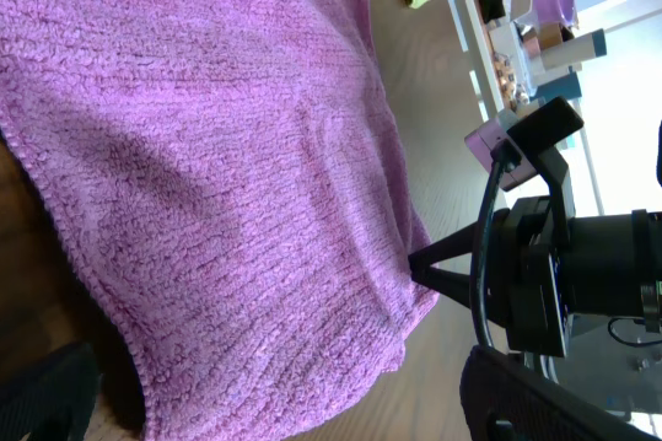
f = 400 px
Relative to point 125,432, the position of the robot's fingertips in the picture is higher.
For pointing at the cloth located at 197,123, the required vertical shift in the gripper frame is up.
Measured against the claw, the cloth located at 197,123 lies left.
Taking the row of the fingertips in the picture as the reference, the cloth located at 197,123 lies above it.
